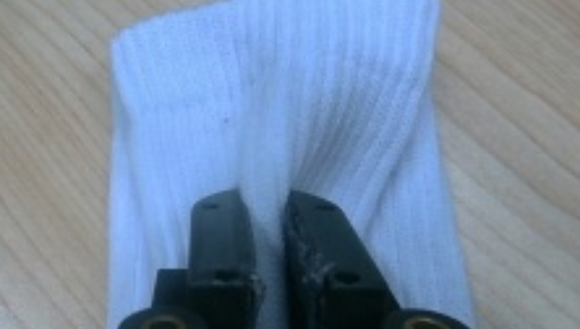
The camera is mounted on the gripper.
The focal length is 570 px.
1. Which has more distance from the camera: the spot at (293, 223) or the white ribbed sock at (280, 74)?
The white ribbed sock at (280, 74).
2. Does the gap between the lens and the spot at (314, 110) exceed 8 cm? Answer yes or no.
Yes.
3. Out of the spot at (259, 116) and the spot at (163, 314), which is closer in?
The spot at (163, 314).
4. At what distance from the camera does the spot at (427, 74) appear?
11.5 cm.
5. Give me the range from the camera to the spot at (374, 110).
11.1 cm.
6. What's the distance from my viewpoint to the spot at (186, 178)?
10.6 cm.
